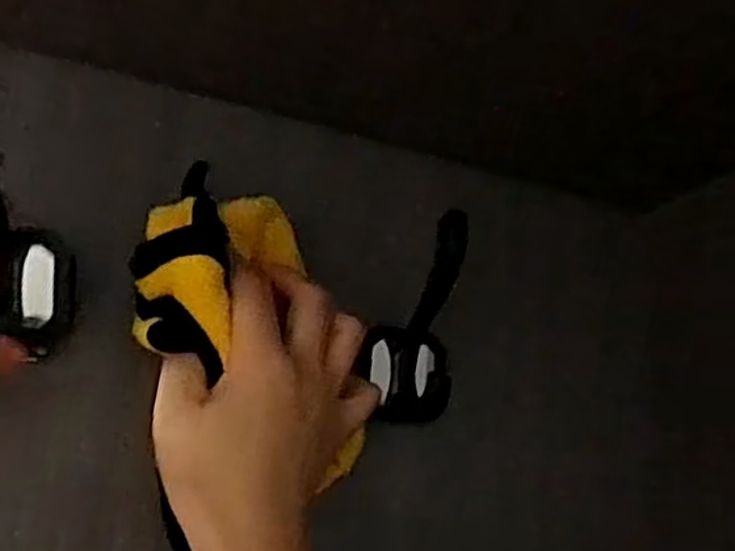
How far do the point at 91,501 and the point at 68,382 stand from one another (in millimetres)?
62

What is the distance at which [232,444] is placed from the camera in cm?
33.1

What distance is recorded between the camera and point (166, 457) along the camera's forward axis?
341mm

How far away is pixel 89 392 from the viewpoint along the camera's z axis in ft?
1.368

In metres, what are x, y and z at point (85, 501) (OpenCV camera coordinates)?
(-0.141, 0.114, 0.403)

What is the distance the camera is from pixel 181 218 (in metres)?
0.370

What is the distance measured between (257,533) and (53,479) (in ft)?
0.458

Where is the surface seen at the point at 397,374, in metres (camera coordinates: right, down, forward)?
(0.017, 0.058, 0.458)

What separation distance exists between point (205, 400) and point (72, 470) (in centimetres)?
10.3

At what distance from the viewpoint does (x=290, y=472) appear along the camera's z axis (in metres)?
0.341

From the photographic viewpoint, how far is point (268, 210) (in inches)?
16.73

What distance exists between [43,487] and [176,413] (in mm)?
100

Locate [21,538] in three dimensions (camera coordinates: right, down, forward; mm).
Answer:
(-167, 128, 389)

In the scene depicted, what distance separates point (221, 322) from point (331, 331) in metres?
0.058

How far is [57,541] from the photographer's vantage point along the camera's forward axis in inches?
15.52

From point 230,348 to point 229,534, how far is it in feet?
0.268

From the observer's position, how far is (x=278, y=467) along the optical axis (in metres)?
0.334

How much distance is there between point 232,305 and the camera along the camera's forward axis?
14.37 inches
